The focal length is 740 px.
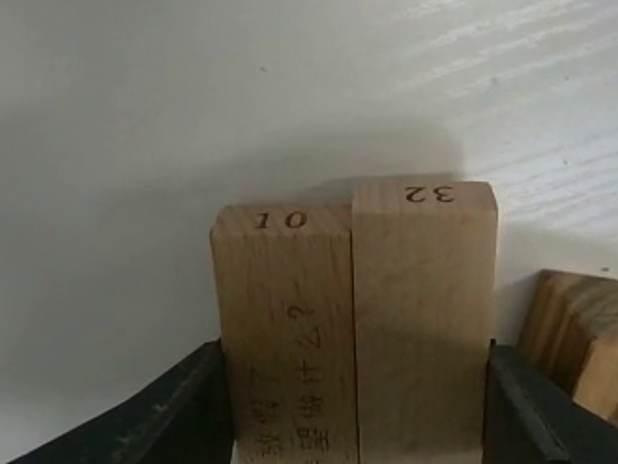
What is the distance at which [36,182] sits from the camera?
139mm

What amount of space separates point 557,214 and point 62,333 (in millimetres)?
102

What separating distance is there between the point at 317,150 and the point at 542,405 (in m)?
0.06

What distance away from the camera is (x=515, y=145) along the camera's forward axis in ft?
0.46

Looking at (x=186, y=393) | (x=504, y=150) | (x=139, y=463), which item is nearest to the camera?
(x=139, y=463)

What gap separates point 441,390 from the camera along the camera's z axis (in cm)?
13.3

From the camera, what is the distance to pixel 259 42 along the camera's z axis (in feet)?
0.43

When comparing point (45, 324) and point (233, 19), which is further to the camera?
point (45, 324)

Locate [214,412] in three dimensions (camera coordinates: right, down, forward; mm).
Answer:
(-16, 31, 128)

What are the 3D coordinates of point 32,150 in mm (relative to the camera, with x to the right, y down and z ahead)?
(-49, -14, 137)

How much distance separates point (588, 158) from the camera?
14.1 centimetres

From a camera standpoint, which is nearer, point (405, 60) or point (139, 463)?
point (139, 463)

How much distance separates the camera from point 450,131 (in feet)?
0.45

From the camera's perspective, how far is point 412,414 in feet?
0.45

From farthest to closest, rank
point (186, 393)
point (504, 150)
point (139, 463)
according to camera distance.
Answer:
1. point (504, 150)
2. point (186, 393)
3. point (139, 463)

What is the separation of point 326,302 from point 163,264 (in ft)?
0.12

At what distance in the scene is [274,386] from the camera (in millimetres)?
136

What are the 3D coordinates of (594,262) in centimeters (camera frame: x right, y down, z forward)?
(6.0, 0.6, 15.0)

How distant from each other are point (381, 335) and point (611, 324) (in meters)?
0.04

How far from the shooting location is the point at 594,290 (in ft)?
0.47

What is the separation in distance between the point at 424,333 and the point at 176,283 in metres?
0.05

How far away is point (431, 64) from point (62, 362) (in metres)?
0.09
